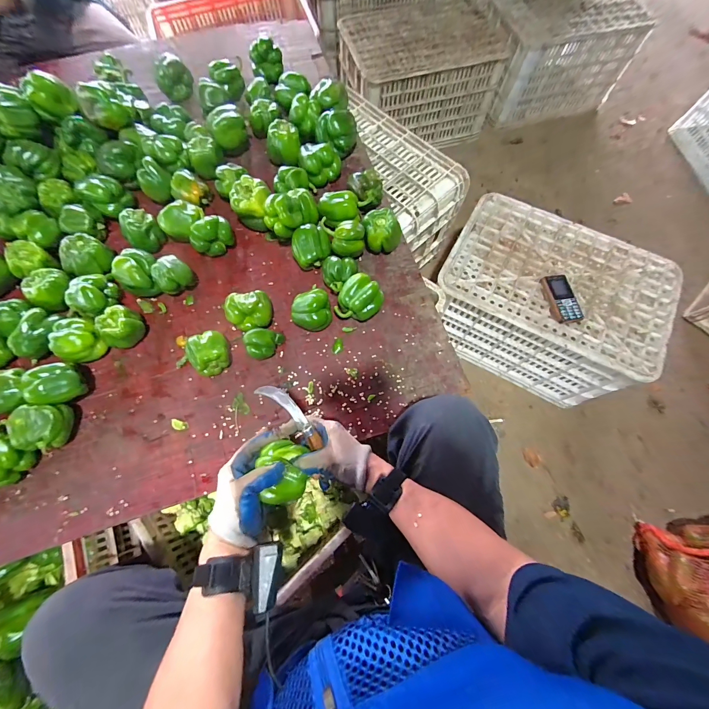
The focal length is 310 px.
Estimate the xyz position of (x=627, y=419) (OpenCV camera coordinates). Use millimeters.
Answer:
(752, 179, 862)

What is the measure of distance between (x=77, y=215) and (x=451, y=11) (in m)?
1.254

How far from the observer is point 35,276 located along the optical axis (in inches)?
22.49

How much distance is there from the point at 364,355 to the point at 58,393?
517mm

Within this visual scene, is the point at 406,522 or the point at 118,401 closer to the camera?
the point at 406,522

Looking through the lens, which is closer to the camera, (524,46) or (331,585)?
(331,585)

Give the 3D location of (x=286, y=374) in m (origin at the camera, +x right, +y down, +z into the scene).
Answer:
(-0.129, 0.037, 0.595)

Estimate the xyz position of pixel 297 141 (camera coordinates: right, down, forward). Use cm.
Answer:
(-12.7, -47.2, 69.3)

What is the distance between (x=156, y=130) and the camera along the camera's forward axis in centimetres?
69.7

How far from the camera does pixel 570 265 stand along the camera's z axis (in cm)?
74.5

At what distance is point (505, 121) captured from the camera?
1217mm

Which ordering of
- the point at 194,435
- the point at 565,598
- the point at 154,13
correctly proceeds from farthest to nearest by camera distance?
the point at 154,13 > the point at 194,435 > the point at 565,598

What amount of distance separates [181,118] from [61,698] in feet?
3.253

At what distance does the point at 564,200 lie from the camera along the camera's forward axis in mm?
1126

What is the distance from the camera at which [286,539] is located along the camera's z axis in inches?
24.88

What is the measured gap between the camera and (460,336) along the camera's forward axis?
87.0cm

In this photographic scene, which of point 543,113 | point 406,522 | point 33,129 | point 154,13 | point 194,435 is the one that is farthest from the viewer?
point 543,113

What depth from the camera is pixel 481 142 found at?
1296 mm

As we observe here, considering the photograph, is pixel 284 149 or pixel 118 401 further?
pixel 284 149

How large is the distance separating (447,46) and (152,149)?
0.950m

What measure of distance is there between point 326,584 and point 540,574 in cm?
59.7

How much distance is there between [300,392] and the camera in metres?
0.587

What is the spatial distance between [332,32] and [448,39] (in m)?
0.455
